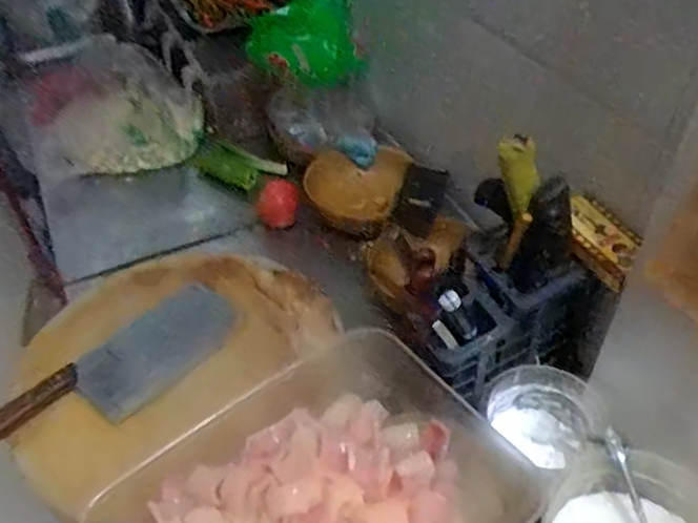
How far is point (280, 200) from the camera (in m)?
1.042
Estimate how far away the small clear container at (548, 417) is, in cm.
76.4
